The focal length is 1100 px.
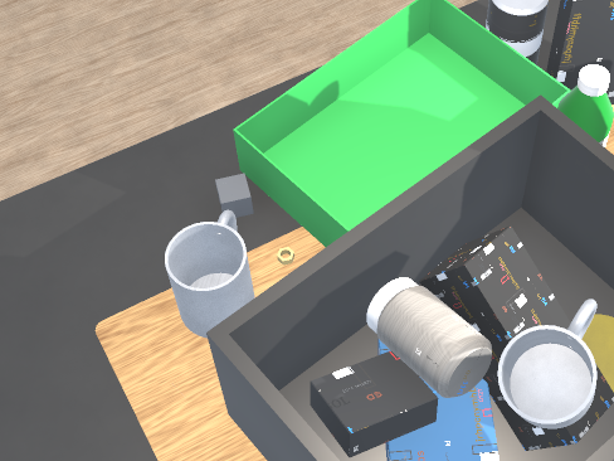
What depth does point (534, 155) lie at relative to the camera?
1.102 meters

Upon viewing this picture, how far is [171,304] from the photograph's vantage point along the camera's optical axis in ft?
3.757

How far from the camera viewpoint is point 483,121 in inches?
49.29

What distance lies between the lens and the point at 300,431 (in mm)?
879

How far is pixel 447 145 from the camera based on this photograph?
123.6cm

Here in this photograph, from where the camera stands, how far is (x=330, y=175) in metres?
1.221

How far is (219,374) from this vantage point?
3.255 ft

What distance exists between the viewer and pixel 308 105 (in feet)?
4.081

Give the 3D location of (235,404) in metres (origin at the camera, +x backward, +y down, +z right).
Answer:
(-1.012, 0.159, -0.065)
